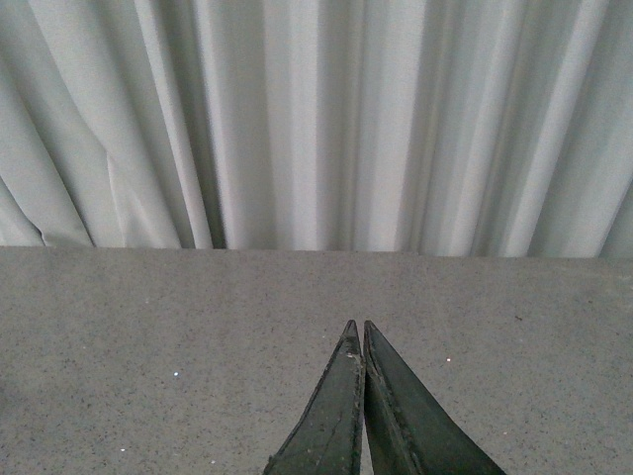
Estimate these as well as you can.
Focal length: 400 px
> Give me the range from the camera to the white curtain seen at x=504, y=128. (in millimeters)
Approximately 601 millimetres.
